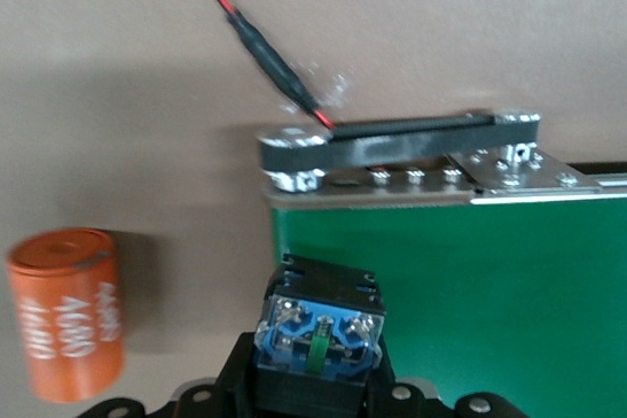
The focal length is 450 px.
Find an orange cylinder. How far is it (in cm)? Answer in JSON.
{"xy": [63, 277], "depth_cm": 20.9}
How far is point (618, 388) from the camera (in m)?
0.213
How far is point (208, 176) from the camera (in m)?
0.236
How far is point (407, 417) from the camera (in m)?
0.105
